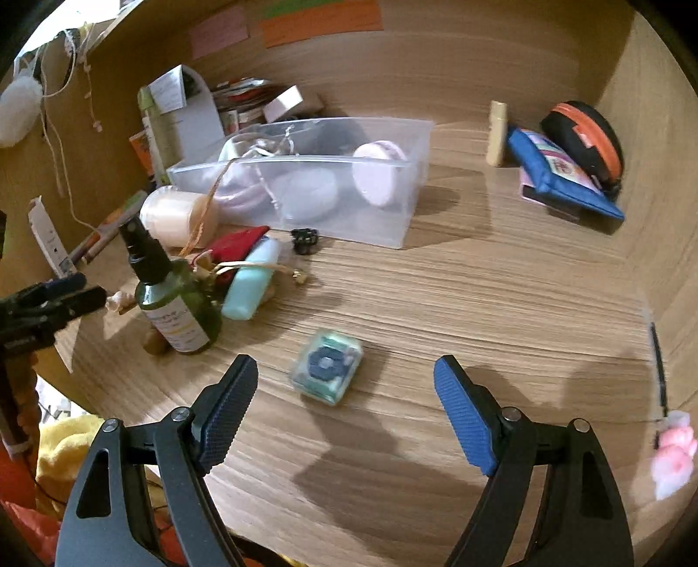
When point column 145, row 369 and point column 309, row 509 are compared by camera distance, the farther is point column 145, row 369.
The camera sees point column 170, row 387 at a depth of 0.136m.
Point column 230, row 299 is at a depth of 0.152m.
